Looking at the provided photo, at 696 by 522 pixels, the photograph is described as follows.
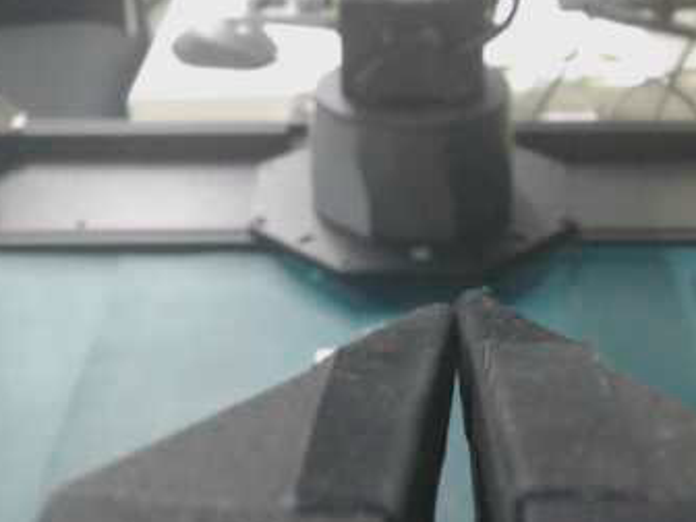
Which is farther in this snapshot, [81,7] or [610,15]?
[81,7]

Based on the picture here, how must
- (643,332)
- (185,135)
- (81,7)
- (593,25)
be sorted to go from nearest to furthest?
(643,332) → (185,135) → (593,25) → (81,7)

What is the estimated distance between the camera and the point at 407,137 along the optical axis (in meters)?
0.75

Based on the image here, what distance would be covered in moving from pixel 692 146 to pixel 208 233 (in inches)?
13.62

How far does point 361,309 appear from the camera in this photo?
29.67 inches

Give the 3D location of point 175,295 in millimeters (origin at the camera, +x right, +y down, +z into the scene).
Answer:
(-98, 20, 770)

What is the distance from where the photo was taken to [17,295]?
0.77 m

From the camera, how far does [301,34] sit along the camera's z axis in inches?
47.40

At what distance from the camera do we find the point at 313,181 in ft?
2.69

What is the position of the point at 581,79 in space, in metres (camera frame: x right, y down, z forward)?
(0.192, -0.150, 1.110)

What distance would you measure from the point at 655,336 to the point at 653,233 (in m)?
0.12

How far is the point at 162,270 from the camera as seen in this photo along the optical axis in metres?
0.80

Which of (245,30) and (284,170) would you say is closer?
(284,170)

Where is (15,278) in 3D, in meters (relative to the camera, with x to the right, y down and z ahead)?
(-0.192, 0.010, 0.789)

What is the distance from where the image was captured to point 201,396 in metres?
0.68

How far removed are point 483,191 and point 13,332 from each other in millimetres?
274

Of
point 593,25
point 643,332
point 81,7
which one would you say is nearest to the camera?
point 643,332

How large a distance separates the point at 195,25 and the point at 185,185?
337 mm

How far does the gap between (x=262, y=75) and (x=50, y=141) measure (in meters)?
0.24

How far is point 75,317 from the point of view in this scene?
74.7 cm

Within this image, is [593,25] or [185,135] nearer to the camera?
[185,135]

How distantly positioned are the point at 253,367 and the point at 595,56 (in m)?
0.57

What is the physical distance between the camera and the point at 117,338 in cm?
72.9
